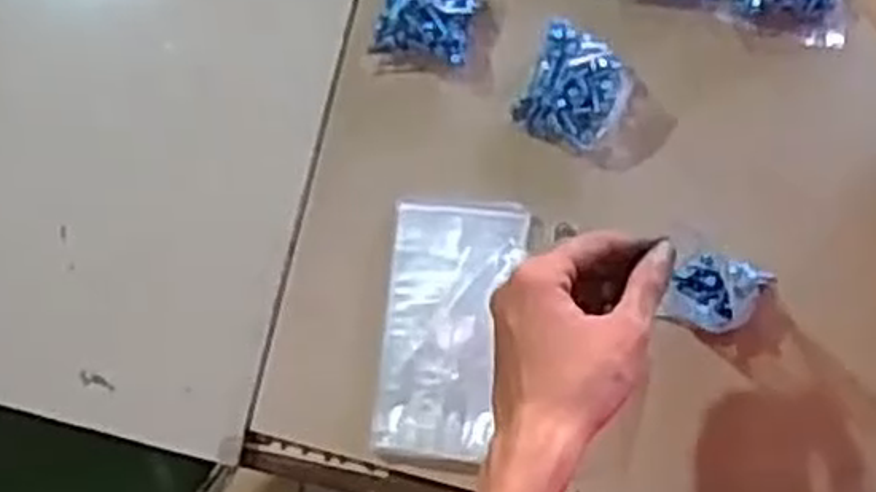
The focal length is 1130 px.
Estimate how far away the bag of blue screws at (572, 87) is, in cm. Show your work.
Edge pixels: (595, 37), (550, 145)
Real span ~ 7.1 cm
Span in pixels = sqrt((595 - 550)**2 + (145 - 37)**2) = 117 px
Distance = focal length * real span / span in pixels = 1130 * 7.1 / 117 = 68.6 cm
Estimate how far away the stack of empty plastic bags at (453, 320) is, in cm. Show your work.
Edge pixels: (466, 204), (428, 465)
Real span ~ 16.1 cm
Span in pixels = sqrt((466 - 428)**2 + (465 - 204)**2) = 264 px
Distance = focal length * real span / span in pixels = 1130 * 16.1 / 264 = 68.9 cm
